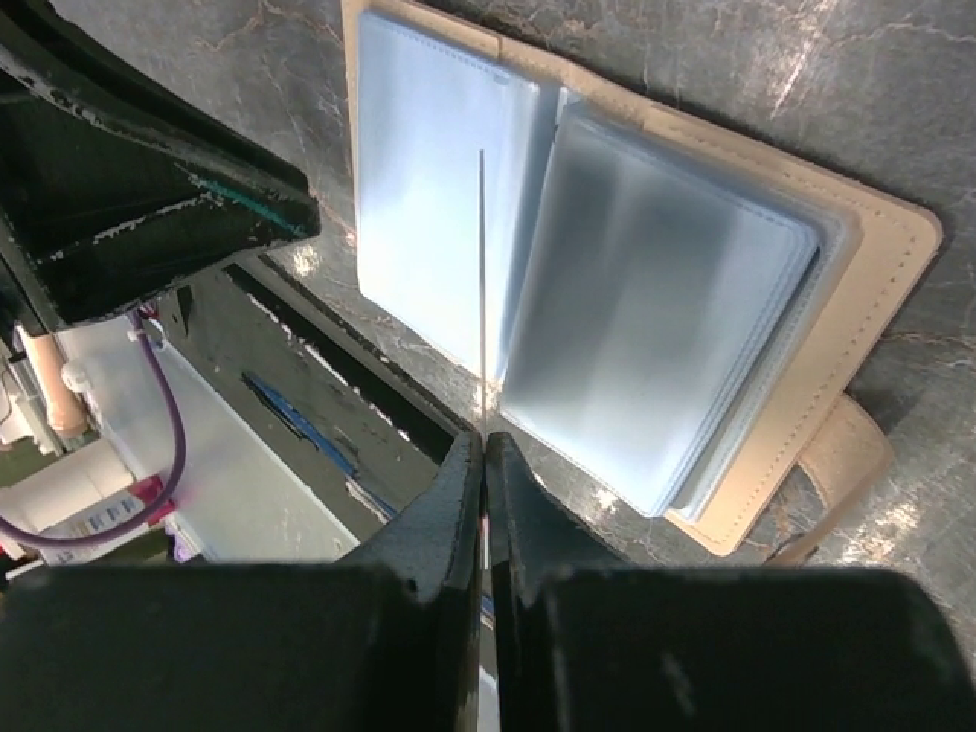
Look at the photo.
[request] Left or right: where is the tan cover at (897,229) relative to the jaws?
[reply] right
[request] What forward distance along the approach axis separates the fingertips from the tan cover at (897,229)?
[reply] roughly 9 millimetres
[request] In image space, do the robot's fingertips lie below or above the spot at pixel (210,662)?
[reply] above
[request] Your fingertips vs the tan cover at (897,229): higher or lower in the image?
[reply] lower
